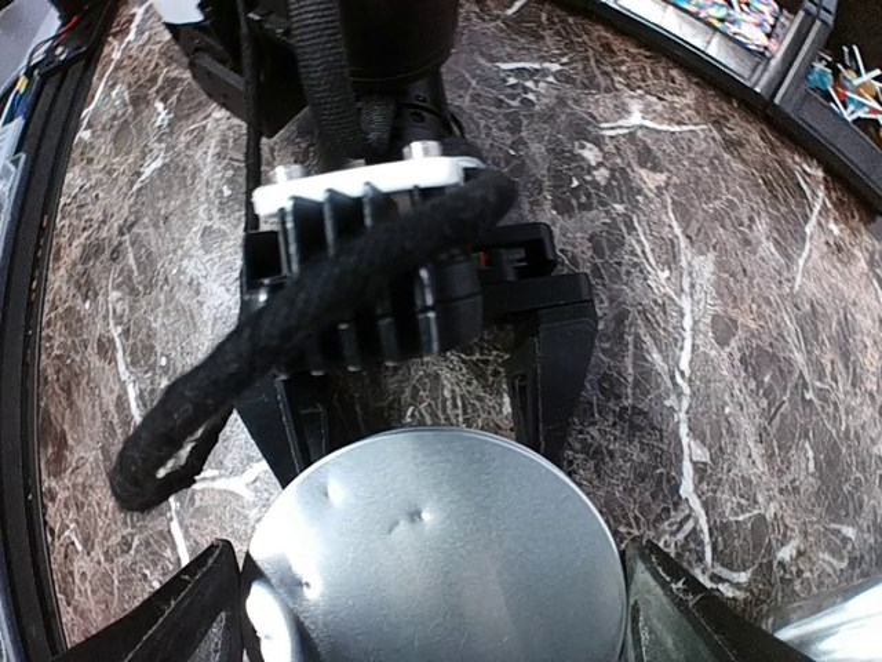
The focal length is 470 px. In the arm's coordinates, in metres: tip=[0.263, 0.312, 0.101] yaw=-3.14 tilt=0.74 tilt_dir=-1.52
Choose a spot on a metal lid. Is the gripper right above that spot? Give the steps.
Metal lid: at (427, 544)
Spot straight below the gripper: (429, 571)
Offset right in the image: about 0.000 m
Offset up in the image: about 0.008 m
Image right, in the arm's axes = (cos(yaw), sin(yaw)) = (cos(-3.14), sin(-3.14)) = (-1.000, -0.002)
Image up, in the arm's axes = (-sin(yaw), cos(yaw)) = (0.002, -1.000)
Move = offset right * image right + offset up * image up = 0.000 * (-1.000, -0.002) + 0.008 * (0.002, -1.000) = (0.000, -0.008) m
Target = tip + move = (0.263, 0.312) + (0.000, -0.008) = (0.263, 0.304) m
Length of the move = sqrt(0.000^2 + (-0.008)^2) = 0.008 m
Lined up (within 0.02 m)? 0.008 < 0.02, so yes
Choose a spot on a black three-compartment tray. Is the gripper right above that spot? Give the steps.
Black three-compartment tray: at (766, 82)
Spot straight below the gripper: (429, 571)
Offset right in the image: about 0.185 m
Offset up in the image: about 0.209 m
Image right, in the arm's axes = (cos(yaw), sin(yaw)) = (cos(-3.14), sin(-3.14)) = (-1.000, -0.002)
Image up, in the arm's axes = (-sin(yaw), cos(yaw)) = (0.002, -1.000)
Move = offset right * image right + offset up * image up = 0.185 * (-1.000, -0.002) + 0.209 * (0.002, -1.000) = (-0.185, -0.209) m
Target = tip + move = (0.263, 0.312) + (-0.185, -0.209) = (0.078, 0.103) m
Length of the move = sqrt((-0.185)^2 + (-0.209)^2) = 0.279 m
Lined up (within 0.02 m)? 0.279 >= 0.02, so no
